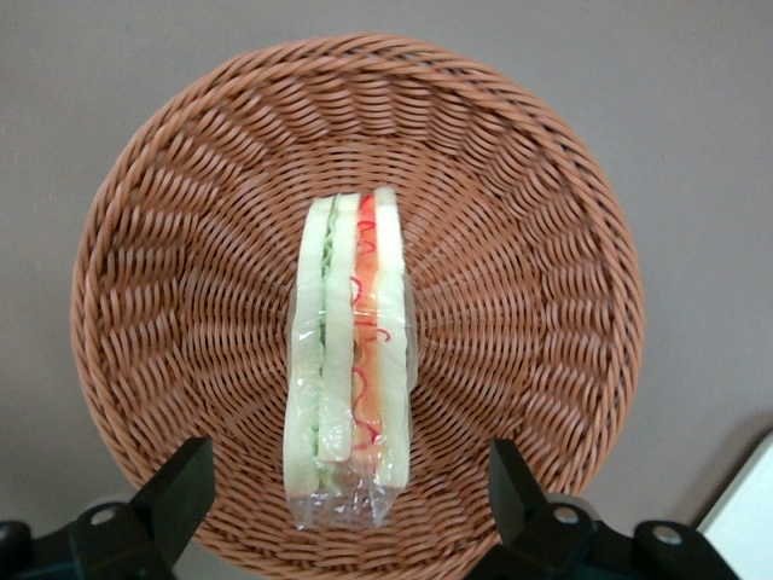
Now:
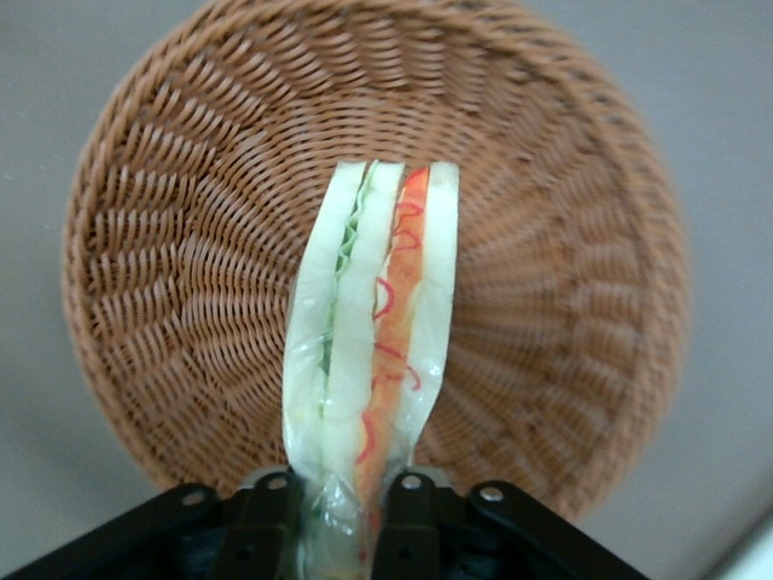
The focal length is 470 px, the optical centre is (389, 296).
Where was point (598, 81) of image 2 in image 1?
[560, 133]
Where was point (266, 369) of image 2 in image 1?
[266, 393]
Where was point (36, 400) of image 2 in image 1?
[21, 441]
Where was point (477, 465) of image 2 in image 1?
[467, 470]
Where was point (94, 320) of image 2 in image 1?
[103, 354]
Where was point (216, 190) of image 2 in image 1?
[219, 226]
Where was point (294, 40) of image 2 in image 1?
[299, 95]
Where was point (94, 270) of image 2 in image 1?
[104, 305]
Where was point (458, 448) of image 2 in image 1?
[449, 456]
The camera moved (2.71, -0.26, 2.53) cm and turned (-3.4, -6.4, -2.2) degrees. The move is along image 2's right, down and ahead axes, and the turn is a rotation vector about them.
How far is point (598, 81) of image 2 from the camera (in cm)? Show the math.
Match in image 1: (560, 133)
Lens distortion: small
With the camera's turn undone = (560, 133) rotated by (3.4, 6.4, 2.2) degrees = (634, 100)
Parallax in x = 634 - 598 = 36 px
Pixels from centre = 634 - 389 = 245 px
Depth = (focal length * move right - pixels from centre * move ahead) / parallax = (470 * 2.71 - 245 * 2.53) / 36 = (1273.7 - 619.85) / 36 = 653.85 / 36 = 18.2 cm
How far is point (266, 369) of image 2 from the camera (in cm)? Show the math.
Match in image 1: (266, 393)
Lens distortion: small
With the camera's turn undone = (266, 393) rotated by (3.4, 6.4, 2.2) degrees = (319, 359)
Parallax in x = 319 - 266 = 53 px
Pixels from centre = 319 - 389 = -70 px
Depth = (focal length * move right - pixels from centre * move ahead) / parallax = (470 * 2.71 - (-70) * 2.53) / 53 = (1273.7 - (-177.1)) / 53 = 1450.8 / 53 = 27.4 cm
